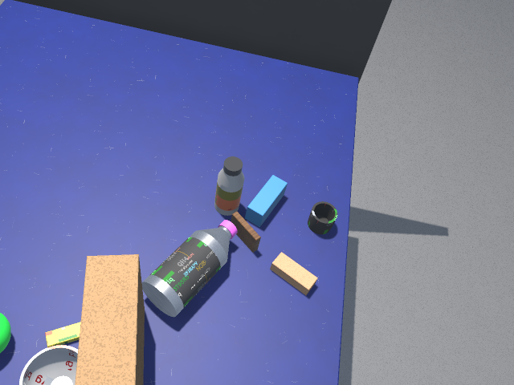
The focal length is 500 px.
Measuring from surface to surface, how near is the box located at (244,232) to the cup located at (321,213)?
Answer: 4.1 inches
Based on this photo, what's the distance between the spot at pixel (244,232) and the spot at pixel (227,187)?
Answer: 3.1 inches
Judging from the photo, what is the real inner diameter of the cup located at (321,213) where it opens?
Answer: 1.5 inches
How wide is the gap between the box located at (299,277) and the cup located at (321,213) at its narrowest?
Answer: 3.2 inches
